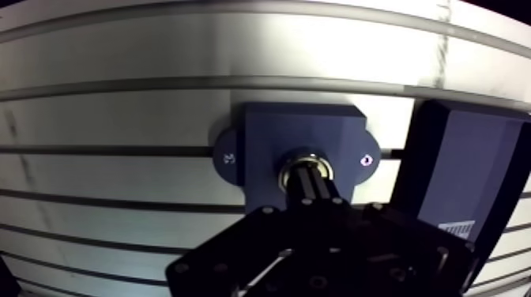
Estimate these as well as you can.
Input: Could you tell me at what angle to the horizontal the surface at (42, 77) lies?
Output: About 0 degrees
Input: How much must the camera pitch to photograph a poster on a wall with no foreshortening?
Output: About 64 degrees
